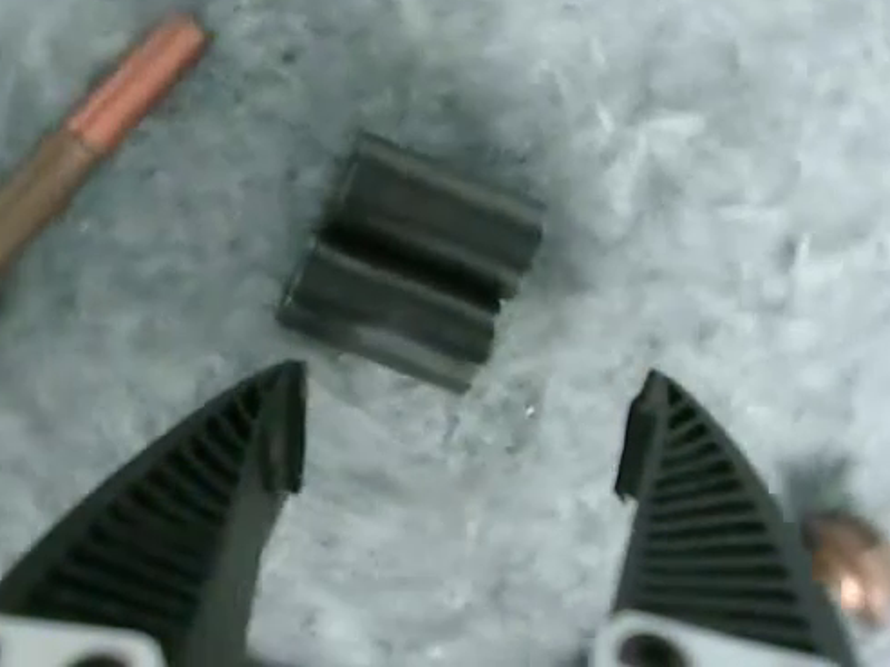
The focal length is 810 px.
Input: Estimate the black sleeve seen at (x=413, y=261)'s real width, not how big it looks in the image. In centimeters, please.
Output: The black sleeve seen at (x=413, y=261) has a width of 3.3 centimeters.
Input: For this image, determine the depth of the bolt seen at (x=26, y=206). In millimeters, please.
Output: The camera is separated from the bolt seen at (x=26, y=206) by 130 millimeters.
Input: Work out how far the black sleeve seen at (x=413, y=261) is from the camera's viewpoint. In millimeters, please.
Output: The black sleeve seen at (x=413, y=261) appears at a camera distance of 133 millimeters.
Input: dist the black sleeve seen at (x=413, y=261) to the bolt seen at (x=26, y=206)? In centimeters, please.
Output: Measured point to point, the black sleeve seen at (x=413, y=261) and the bolt seen at (x=26, y=206) are 6.2 centimeters apart.
